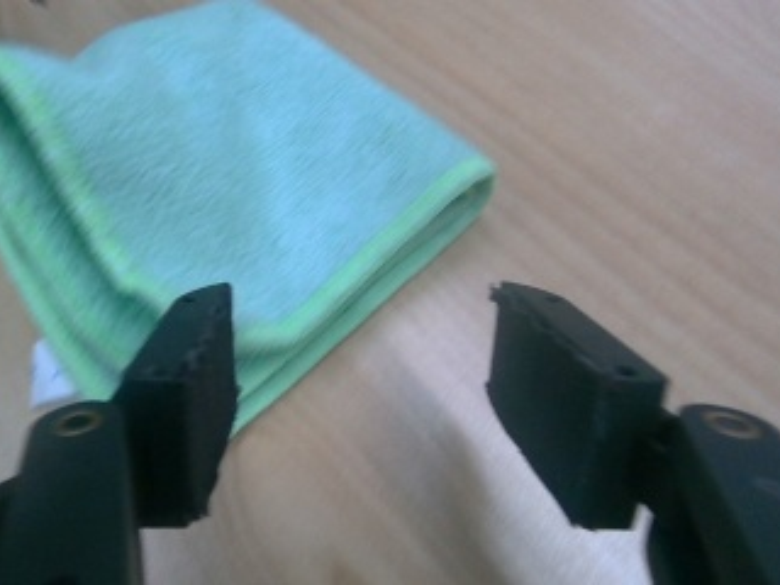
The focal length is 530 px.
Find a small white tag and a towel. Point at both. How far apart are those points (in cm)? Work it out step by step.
Small white tag: pixel (52, 386), depth ≈ 15.9 cm
Towel: pixel (198, 157), depth ≈ 16.0 cm
Difference across the image ≈ 8.2 cm
Depth difference = 16.0 - 15.9 = 0.1 cm
Straight-line distance = √(difference across the image² + depth difference²) = √(8.2² + 0.1²) = 8.2 cm
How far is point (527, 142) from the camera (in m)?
0.178
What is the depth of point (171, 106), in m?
0.162
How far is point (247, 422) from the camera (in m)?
0.144
